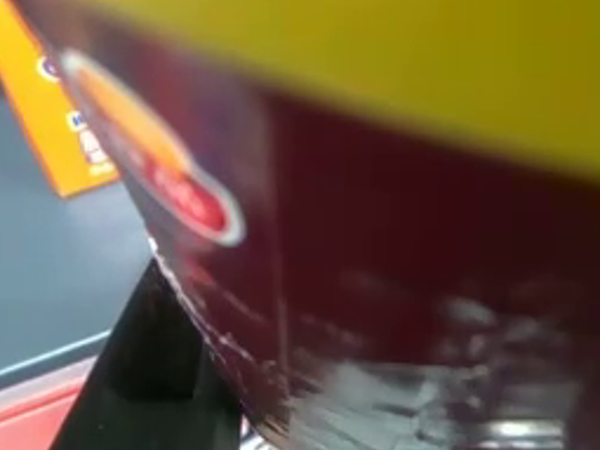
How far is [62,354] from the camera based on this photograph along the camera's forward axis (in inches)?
10.38

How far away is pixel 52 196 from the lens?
11.61 inches

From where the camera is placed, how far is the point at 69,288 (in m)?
0.276

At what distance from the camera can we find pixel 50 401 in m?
0.257

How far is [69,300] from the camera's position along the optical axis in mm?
273
